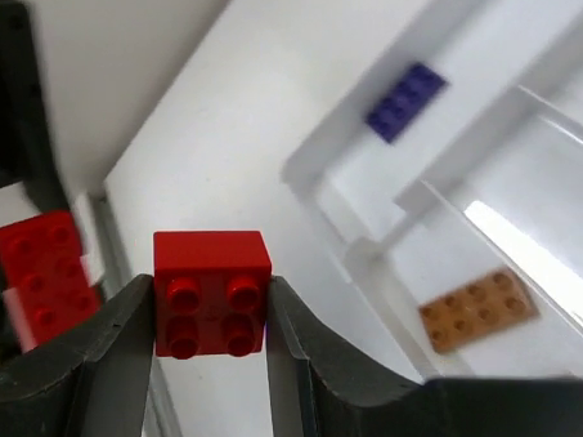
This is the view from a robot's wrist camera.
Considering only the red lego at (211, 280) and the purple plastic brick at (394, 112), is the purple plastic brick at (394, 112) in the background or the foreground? the background
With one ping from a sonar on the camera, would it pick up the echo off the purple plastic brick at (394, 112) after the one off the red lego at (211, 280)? yes
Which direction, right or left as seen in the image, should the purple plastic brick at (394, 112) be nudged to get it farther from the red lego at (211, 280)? right
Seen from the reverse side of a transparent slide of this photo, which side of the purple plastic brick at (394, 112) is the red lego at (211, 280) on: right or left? right
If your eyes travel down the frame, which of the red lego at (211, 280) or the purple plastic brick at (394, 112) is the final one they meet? the red lego
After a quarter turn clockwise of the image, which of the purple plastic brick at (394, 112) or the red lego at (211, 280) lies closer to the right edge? the purple plastic brick
